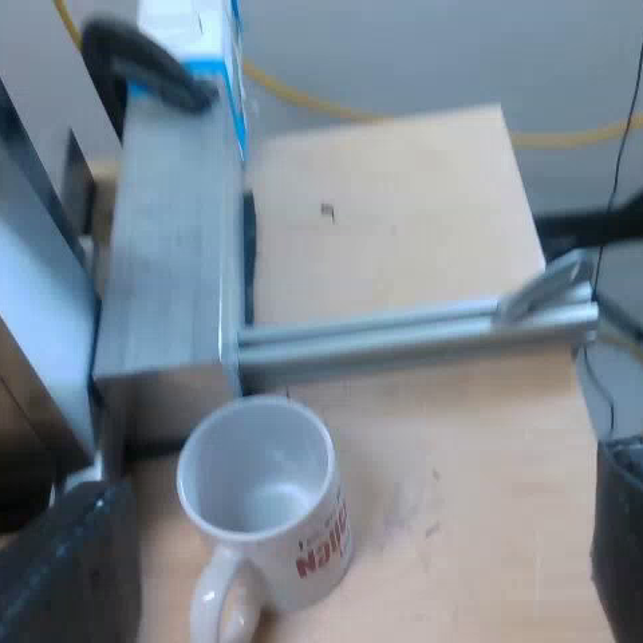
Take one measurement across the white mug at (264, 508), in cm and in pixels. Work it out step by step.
True span ≈ 12.1 cm
Endpoints: (254, 396), (273, 610)
Span in the image = √((273 - 254)² + (610 - 396)²) = 215 px
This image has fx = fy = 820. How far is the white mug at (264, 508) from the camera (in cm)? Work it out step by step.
Distance from the camera = focal length × true span / span in the image = 820 × 12.1 / 215 = 46.1 cm
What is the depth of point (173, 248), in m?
0.55
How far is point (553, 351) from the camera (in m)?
0.56
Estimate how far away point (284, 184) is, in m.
0.70
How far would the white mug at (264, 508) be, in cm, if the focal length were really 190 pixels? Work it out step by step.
Distance from the camera = focal length × true span / span in the image = 190 × 12.1 / 215 = 10.7 cm
